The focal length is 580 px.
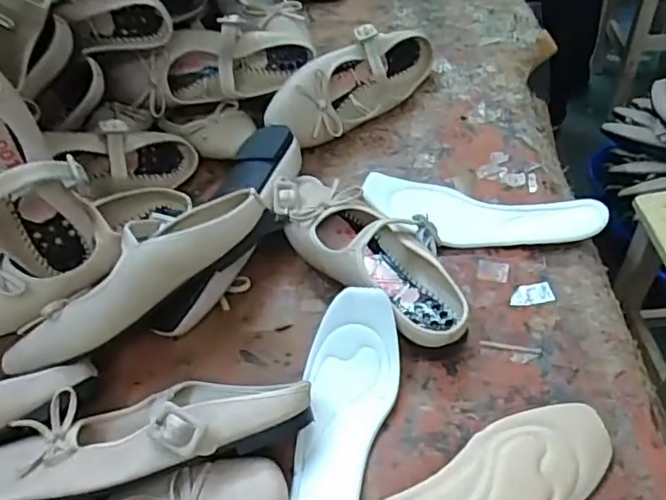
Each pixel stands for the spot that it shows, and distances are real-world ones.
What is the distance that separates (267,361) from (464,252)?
20.8cm

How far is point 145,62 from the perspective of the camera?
2.170ft

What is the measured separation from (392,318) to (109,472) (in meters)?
0.225

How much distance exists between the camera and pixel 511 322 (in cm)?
48.7

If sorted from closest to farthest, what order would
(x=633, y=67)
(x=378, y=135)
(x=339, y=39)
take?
(x=378, y=135)
(x=339, y=39)
(x=633, y=67)

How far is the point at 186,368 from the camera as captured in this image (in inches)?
19.86

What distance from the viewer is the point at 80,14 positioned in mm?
598

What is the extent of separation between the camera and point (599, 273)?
1.642 ft

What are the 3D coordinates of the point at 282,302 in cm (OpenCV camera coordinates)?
(-4.6, 4.9, 53.7)

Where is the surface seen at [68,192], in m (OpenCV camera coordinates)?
(-0.216, -0.047, 0.489)

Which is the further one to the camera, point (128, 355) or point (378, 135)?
point (378, 135)

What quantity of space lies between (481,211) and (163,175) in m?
0.361

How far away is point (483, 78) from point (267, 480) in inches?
21.70

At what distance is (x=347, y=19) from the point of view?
87.6 cm

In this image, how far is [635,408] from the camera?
41.6 cm

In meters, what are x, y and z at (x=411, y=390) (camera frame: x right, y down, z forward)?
(0.063, 0.112, 0.457)

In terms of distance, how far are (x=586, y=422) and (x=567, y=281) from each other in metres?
0.143

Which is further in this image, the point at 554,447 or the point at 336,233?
the point at 336,233

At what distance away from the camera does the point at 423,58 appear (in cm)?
71.5

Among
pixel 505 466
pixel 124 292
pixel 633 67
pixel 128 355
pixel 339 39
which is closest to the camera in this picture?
pixel 505 466

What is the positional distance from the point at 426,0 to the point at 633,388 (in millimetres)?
668

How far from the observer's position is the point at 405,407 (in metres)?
0.447

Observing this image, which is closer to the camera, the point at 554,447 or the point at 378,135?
the point at 554,447
